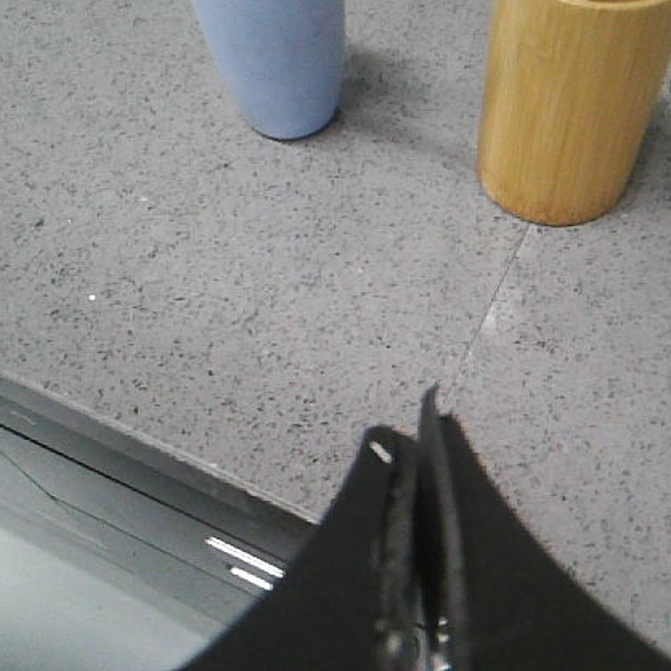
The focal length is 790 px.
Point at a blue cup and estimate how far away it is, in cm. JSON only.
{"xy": [273, 36], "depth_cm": 36.9}
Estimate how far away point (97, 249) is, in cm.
40.1
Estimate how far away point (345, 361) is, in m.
0.36
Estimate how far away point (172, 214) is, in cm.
41.3
